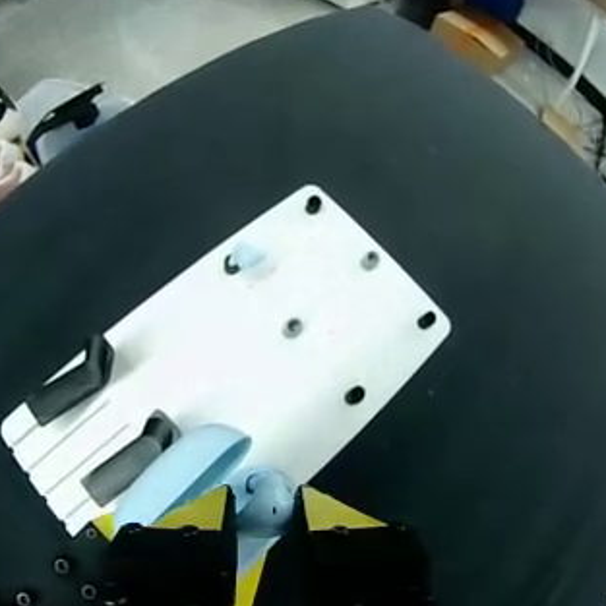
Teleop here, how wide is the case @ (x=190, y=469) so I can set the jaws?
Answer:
My estimate is 1.5 cm.
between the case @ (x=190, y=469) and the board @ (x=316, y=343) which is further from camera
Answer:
I'd go with the board.
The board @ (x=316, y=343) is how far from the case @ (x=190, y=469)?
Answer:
approx 18.7 cm
